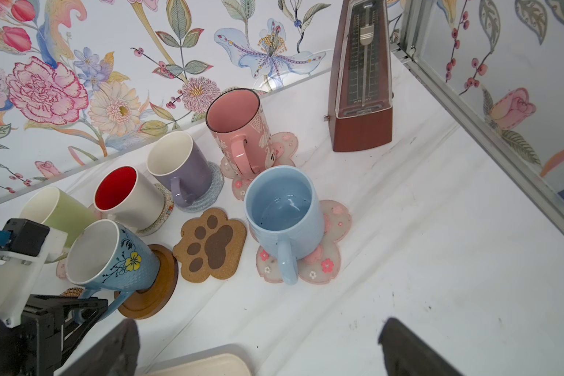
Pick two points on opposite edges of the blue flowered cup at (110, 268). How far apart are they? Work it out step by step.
True span ≈ 10.4 cm
Opposite edges: (79, 236), (134, 292)
Apparent span = √((134 - 79)² + (292 - 236)²) = 78 px
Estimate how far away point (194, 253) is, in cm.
39.7
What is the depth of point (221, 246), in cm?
38.9
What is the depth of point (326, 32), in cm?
51.7
